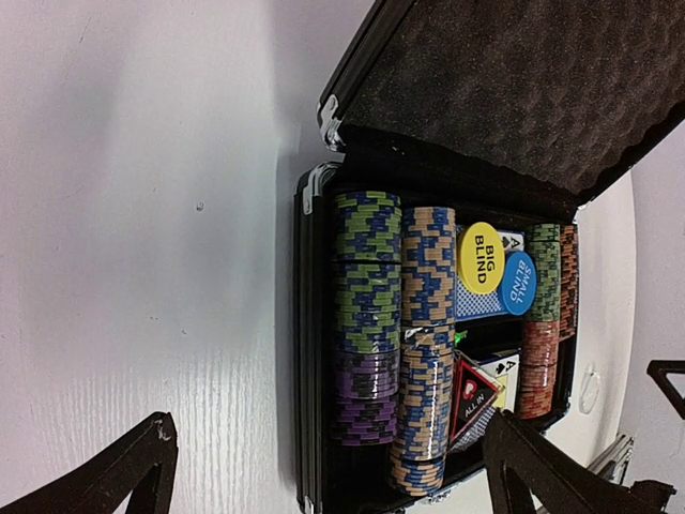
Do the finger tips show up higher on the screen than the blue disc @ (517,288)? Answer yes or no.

No.

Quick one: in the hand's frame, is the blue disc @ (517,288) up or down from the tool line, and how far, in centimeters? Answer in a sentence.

The up/down move of the end effector in its own frame that lines it up with the blue disc @ (517,288) is 4.7 cm down.

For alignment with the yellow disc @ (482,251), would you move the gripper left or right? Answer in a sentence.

With the gripper as reference, the yellow disc @ (482,251) sits to the right.

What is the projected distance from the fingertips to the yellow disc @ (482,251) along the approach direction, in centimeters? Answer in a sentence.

In the pointing direction, the distance still to close between the jaws and the yellow disc @ (482,251) is 15.2 cm.

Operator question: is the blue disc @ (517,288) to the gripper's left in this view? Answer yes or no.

no

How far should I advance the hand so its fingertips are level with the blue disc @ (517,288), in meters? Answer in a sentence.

The gripper's remaining advance to be level with the blue disc @ (517,288) is 0.157 m.

